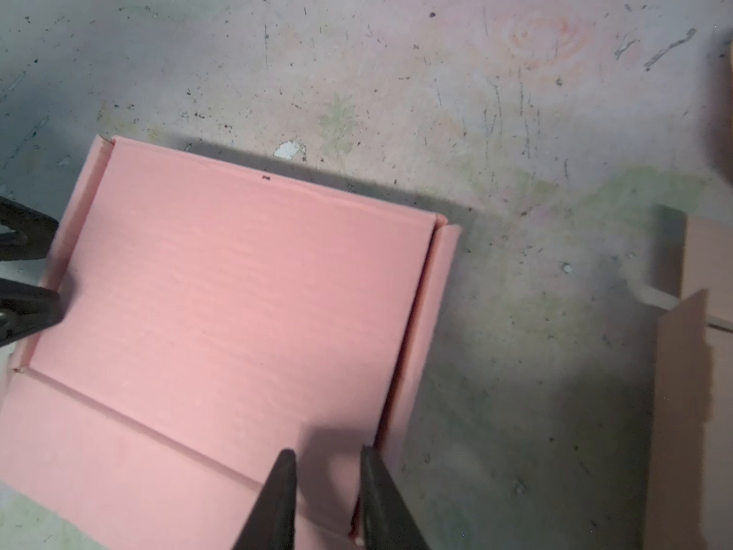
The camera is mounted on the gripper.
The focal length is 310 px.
do i go right to grab the pink paper box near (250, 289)? Format: JSON
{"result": false}

In this wrist-cam shot, should you move up or down to point straight at the pink paper box? Format: JSON
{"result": "up"}

How far ahead along the tool axis is the pink paper box from the TCP in inches? Format: JSON
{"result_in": 1.6}

